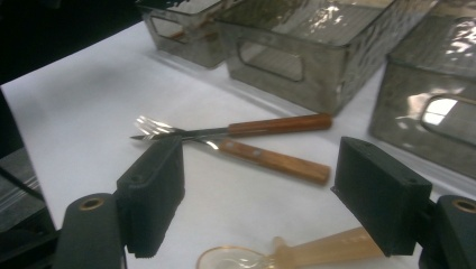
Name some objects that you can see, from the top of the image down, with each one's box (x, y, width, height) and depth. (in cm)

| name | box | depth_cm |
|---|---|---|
| gray plastic basket | [216, 0, 221, 114] | 20.2 |
| gray plastic basket | [136, 0, 102, 68] | 31.4 |
| gray plastic basket | [370, 1, 106, 177] | 16.4 |
| knife with wooden handle | [131, 113, 201, 27] | 22.5 |
| fork with wooden handle | [136, 115, 194, 70] | 19.0 |

